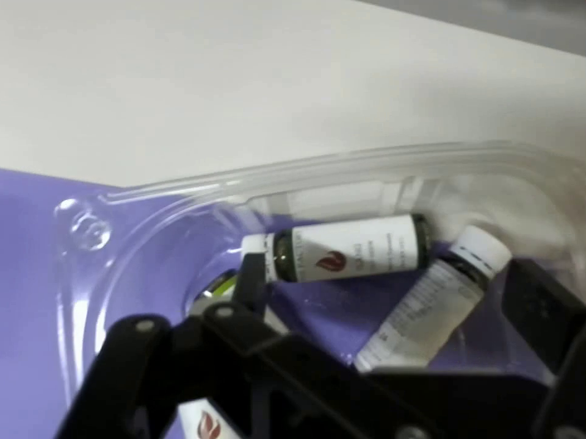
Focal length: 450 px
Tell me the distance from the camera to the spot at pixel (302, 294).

About 8.1 inches from the camera.

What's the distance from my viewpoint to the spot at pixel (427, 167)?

Close to 8.1 inches.

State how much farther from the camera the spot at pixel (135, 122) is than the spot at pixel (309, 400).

Approximately 5.7 inches.

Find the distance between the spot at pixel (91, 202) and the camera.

It's roughly 8.7 inches from the lens.

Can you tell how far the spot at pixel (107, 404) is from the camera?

Depth: 3.3 inches.

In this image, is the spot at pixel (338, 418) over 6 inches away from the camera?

No.

